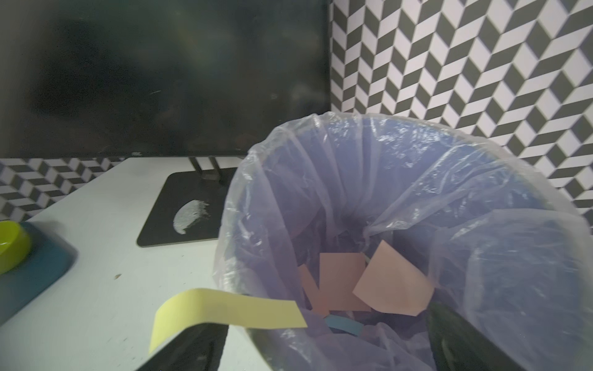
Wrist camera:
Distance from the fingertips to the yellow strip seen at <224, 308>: 0.042 m.
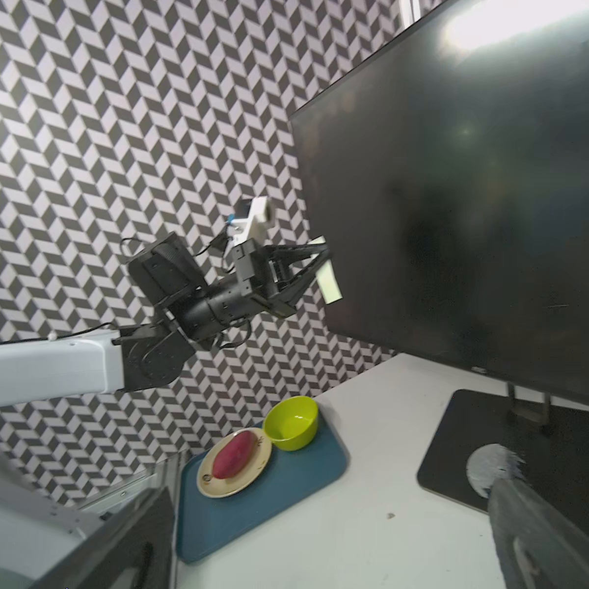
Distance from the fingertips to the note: 0.327 m.
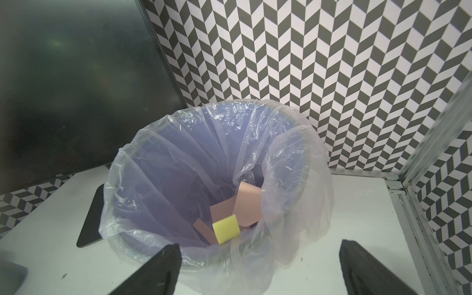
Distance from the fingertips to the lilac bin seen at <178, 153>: 0.229 m.
